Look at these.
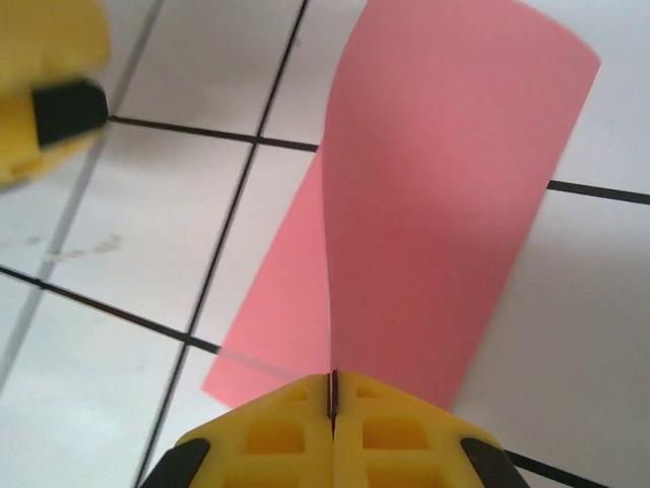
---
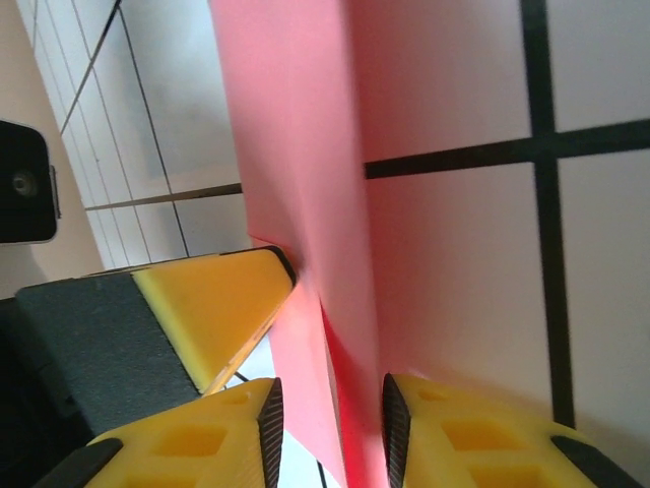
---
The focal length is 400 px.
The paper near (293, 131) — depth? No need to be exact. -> Roughly 109 millimetres
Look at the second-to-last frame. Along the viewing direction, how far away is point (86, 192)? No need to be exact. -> Roughly 223 millimetres
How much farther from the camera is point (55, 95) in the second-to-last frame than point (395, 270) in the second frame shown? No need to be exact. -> 24 millimetres
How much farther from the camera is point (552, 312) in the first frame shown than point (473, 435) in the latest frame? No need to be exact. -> 72 millimetres
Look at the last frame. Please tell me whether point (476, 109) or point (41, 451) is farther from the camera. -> Point (41, 451)
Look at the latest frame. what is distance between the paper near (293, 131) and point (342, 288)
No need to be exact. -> Roughly 45 millimetres
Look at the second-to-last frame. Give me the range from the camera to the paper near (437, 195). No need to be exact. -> Roughly 164 millimetres
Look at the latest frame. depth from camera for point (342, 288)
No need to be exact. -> Roughly 109 millimetres
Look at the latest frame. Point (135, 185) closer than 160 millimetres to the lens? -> Nope
